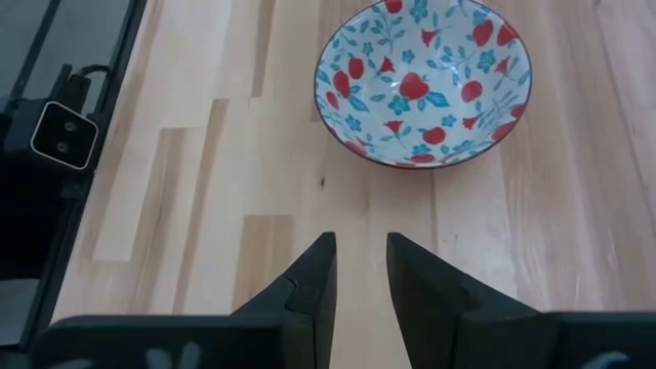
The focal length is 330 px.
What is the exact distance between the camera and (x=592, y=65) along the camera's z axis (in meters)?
0.23

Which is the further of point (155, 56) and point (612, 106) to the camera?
point (155, 56)

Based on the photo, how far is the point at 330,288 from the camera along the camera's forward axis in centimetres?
8.1

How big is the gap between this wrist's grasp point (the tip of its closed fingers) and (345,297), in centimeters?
11.4

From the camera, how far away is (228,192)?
0.25m

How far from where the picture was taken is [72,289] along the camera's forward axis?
0.25m

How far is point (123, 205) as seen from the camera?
264mm

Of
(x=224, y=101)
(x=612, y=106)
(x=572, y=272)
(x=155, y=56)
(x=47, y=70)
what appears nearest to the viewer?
(x=572, y=272)

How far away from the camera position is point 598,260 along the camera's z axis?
191 millimetres

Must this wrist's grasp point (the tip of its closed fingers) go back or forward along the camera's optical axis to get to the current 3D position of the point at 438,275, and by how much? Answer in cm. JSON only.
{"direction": "back", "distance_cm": 3.5}

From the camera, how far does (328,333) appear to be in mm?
81

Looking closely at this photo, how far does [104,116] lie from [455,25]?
29.8cm

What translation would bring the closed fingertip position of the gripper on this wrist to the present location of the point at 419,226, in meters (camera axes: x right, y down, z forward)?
(0.049, 0.007, 0.107)

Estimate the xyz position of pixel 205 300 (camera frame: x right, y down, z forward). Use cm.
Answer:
(-8.4, 7.8, 22.7)

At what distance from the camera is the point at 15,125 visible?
0.24 m

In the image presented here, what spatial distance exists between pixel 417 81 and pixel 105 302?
0.28 meters

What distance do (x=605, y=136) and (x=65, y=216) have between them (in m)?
0.40

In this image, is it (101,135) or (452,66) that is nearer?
(452,66)

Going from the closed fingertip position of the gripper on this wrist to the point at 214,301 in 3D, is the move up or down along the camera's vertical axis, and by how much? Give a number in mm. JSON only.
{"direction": "down", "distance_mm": 60}

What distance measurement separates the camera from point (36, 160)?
238mm

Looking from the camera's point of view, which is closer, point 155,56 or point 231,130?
point 231,130

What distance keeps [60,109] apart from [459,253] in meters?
0.31

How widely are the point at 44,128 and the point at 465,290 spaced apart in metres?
0.30

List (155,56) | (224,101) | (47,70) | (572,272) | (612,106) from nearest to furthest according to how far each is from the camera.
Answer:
(572,272), (612,106), (224,101), (155,56), (47,70)

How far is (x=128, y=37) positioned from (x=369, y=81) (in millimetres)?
255

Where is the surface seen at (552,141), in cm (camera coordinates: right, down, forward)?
(14.8, -2.9, 21.8)

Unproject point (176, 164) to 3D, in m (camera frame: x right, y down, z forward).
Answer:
(-0.122, -0.018, 0.267)
